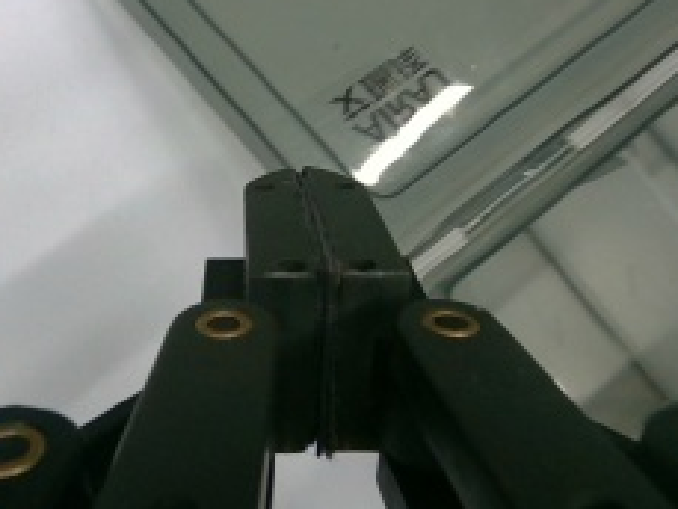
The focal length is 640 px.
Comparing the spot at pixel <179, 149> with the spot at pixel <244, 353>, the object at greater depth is the spot at pixel <179, 149>.
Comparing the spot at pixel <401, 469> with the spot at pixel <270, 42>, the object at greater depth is the spot at pixel <270, 42>.
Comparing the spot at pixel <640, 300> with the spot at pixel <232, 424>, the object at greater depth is the spot at pixel <640, 300>.
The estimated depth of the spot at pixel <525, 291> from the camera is 167 mm.
